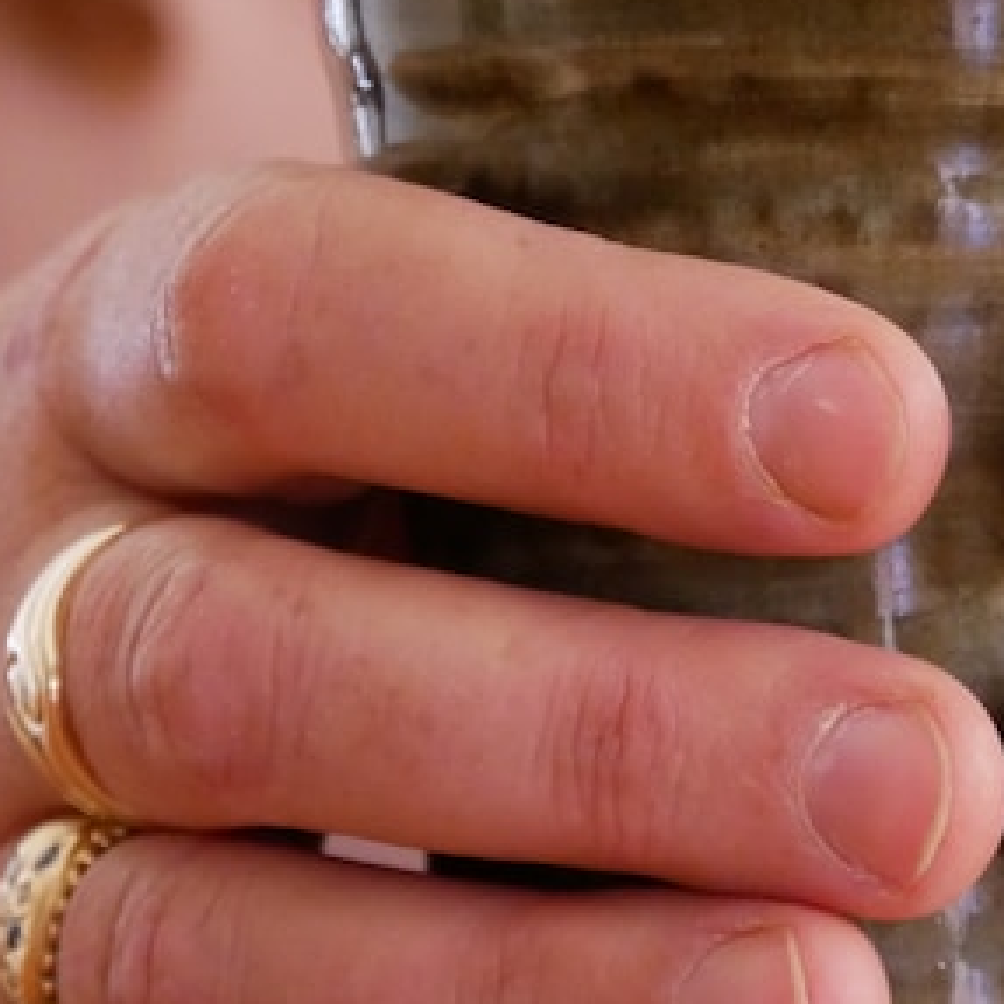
From where the picture was taken, the spot at (x=505, y=271) is about 29.9 cm away.
The distance from the camera to the gold ring near (x=47, y=676) is 32.0 cm.
The distance of the gold ring near (x=47, y=676) from the spot at (x=397, y=57) is about 4.6 cm.
The z-distance from the camera to the glazed mug near (x=907, y=89) is 29.1 cm.
